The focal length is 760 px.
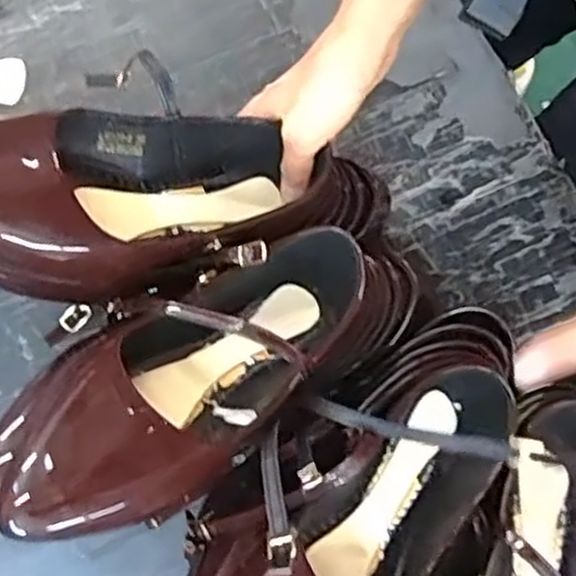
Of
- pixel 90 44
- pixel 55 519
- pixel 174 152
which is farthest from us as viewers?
pixel 90 44

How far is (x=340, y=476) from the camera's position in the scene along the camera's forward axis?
0.352m

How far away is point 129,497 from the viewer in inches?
11.89

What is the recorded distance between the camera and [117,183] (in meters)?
0.404

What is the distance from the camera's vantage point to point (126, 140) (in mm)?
398

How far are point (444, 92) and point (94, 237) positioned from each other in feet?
1.148

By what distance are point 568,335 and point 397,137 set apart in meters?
0.261

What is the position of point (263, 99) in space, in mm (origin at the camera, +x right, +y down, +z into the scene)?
(-16, -113, 463)

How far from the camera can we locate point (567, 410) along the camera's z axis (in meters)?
0.442

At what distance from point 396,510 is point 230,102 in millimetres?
337

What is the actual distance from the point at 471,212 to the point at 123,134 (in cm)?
29.7

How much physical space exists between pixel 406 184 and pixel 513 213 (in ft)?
0.277

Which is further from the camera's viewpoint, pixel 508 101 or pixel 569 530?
pixel 508 101

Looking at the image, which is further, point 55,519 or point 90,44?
point 90,44

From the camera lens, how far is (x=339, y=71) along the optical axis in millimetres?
422

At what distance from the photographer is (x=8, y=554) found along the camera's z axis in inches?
19.87

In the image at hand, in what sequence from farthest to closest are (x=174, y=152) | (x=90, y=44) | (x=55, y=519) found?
(x=90, y=44) > (x=174, y=152) > (x=55, y=519)

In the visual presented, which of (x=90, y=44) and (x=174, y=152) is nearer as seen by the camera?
(x=174, y=152)

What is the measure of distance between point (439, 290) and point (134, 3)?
33.0cm

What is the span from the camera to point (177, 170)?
42.7 centimetres

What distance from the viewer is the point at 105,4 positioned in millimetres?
607

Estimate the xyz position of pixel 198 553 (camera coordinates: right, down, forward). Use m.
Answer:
(-0.046, 0.135, 0.377)

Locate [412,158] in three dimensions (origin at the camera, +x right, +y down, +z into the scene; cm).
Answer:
(9.4, -9.9, 59.6)
